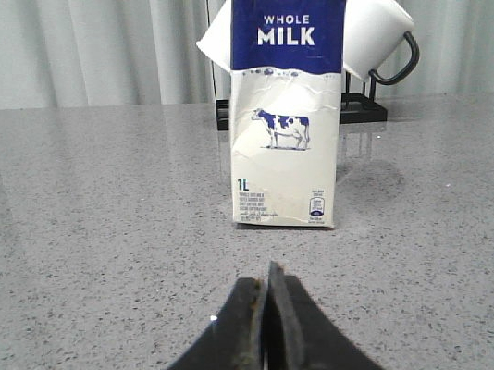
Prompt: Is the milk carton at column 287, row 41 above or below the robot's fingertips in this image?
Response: Above.

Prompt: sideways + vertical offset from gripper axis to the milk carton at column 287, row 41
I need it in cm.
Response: Right 1.7 cm and up 6.7 cm.

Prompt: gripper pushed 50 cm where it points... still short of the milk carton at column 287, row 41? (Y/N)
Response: N.

